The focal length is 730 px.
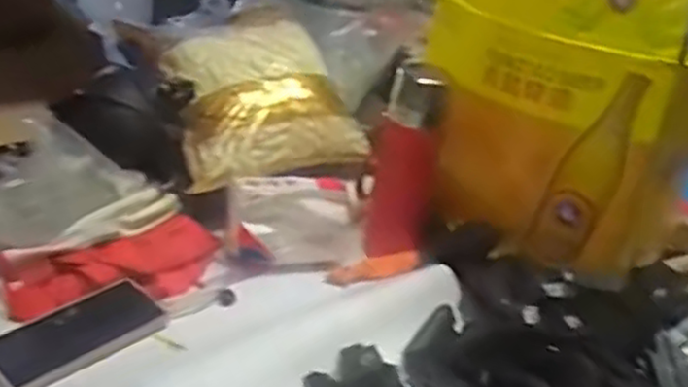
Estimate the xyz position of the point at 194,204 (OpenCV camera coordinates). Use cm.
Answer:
(-16.9, 1.3, 81.6)

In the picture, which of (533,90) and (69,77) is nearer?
(533,90)

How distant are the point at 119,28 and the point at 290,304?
0.466 m

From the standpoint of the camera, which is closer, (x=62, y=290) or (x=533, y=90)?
(x=62, y=290)

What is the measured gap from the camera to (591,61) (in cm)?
74.5

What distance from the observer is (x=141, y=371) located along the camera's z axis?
25.78 inches

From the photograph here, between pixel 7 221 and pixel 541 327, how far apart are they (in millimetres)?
538

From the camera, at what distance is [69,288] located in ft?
2.356

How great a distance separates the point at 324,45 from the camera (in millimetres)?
973

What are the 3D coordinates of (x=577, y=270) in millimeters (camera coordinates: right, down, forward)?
(255, 85, 817)

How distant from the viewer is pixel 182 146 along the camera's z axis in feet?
2.698

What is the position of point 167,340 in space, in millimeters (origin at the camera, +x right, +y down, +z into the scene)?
(-170, 142, 696)

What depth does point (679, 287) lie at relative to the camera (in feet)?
2.958

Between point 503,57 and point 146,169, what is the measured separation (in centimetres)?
41.7

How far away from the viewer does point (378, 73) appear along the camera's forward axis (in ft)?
3.281

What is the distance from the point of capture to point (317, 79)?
0.863 m

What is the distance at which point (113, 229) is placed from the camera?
29.75 inches

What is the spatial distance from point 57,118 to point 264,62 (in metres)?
0.239

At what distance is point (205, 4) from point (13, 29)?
30.8 cm

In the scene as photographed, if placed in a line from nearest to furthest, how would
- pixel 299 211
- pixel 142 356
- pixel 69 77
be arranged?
1. pixel 142 356
2. pixel 299 211
3. pixel 69 77

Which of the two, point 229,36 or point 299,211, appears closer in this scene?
point 299,211

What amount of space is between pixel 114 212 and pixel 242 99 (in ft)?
0.627

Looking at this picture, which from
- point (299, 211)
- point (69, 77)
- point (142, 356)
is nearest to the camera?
point (142, 356)
